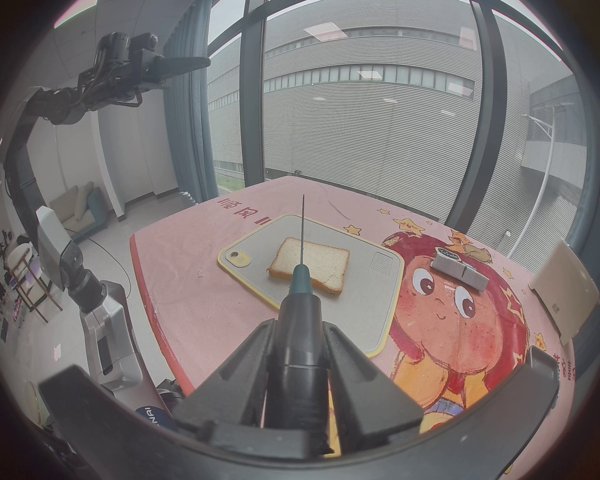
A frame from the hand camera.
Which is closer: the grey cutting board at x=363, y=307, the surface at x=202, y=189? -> grey cutting board at x=363, y=307
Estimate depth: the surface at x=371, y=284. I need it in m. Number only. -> 0.209
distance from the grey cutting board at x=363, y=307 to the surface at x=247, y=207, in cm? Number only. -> 34.0
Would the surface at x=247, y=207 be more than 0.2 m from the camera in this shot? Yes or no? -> Yes
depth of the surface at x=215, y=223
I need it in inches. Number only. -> 12.9
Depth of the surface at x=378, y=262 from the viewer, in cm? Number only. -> 24.4
